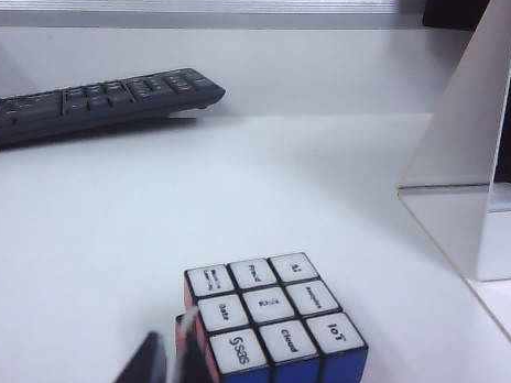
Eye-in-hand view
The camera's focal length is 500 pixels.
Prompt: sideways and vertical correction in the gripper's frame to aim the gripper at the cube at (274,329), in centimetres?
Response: right 2.8 centimetres, down 6.8 centimetres

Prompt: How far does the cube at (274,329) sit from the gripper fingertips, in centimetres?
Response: 9.8 centimetres

